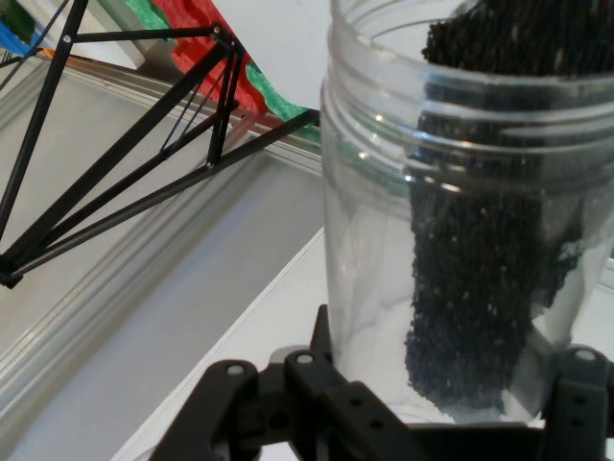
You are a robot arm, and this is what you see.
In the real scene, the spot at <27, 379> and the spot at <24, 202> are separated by 0.911 metres, point to point.
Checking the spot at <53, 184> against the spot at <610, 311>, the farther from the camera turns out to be the spot at <53, 184>.
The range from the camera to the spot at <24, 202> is 1.757 metres.
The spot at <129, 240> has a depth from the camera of 1.018 metres.
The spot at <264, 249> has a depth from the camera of 0.907 metres.
